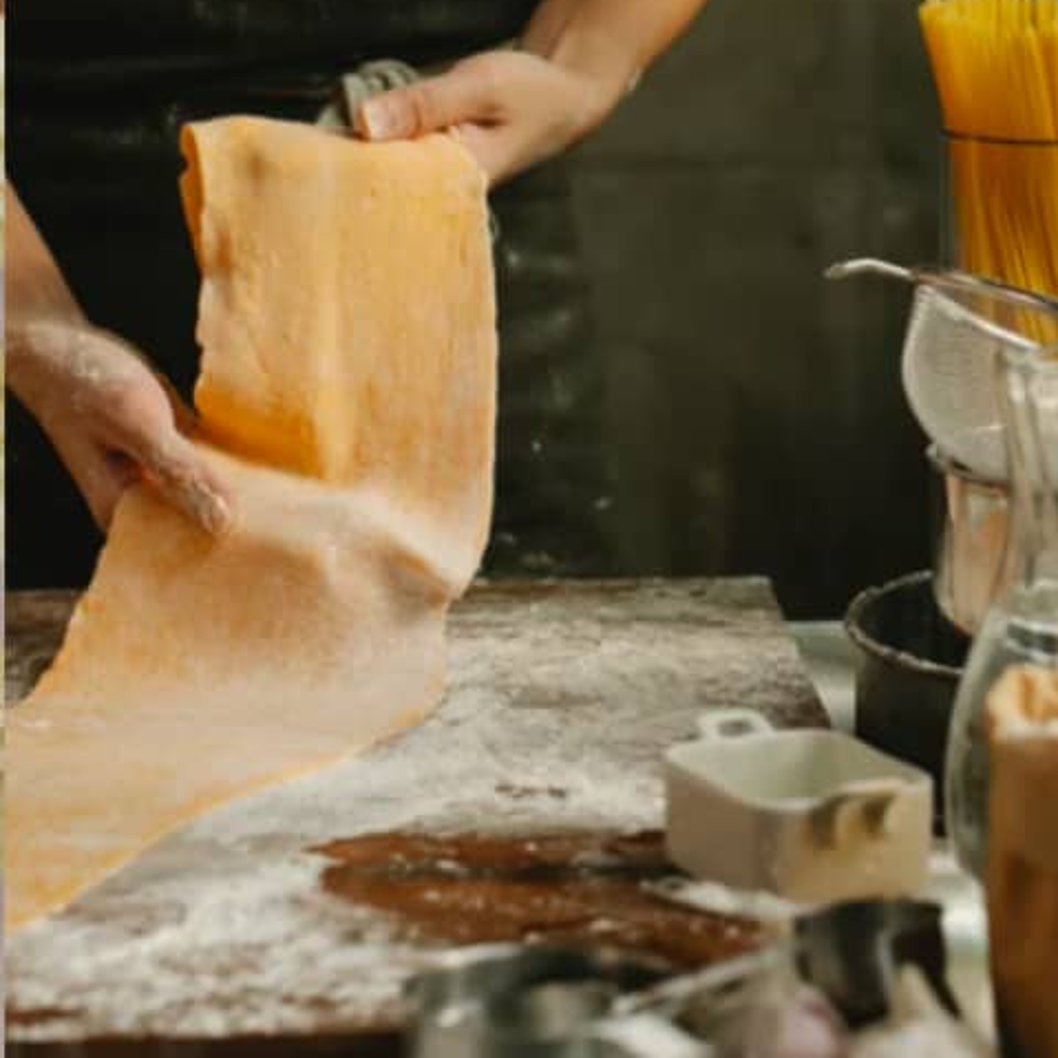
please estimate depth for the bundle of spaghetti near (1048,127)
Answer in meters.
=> 1.813 meters or so.
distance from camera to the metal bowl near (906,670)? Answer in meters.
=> 1.746 meters or so.
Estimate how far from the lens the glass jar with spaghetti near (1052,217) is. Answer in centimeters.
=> Roughly 183.0 centimeters from the viewpoint.
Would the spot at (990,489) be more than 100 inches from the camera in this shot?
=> no
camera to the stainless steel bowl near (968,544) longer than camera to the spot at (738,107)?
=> no
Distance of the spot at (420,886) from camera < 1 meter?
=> no
